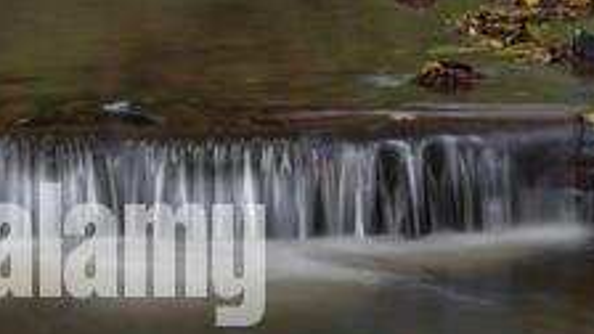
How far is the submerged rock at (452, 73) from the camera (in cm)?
1206.2
